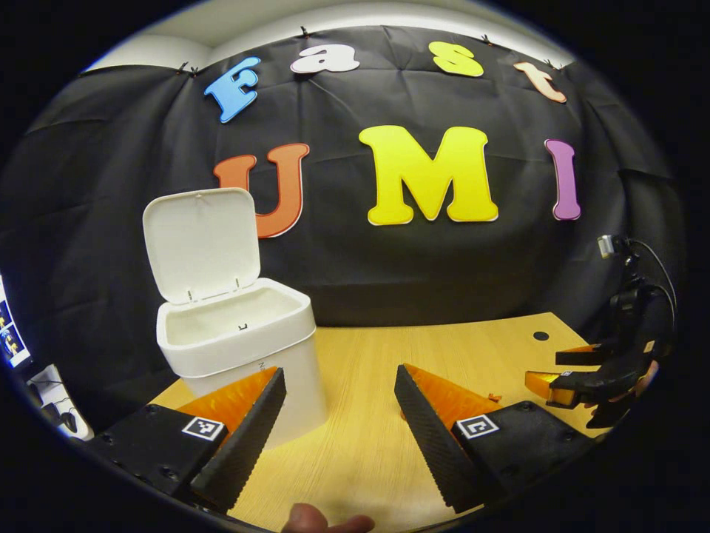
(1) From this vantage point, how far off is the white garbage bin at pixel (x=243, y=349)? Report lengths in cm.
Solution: 22.9 cm
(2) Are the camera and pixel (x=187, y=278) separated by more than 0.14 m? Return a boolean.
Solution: true
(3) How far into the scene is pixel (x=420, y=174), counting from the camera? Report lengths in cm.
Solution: 54.4 cm
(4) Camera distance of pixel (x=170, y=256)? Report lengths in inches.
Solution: 11.3 in
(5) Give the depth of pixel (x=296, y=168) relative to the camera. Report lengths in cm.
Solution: 58.0 cm
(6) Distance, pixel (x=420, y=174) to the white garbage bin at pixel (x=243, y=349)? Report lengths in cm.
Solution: 56.6 cm
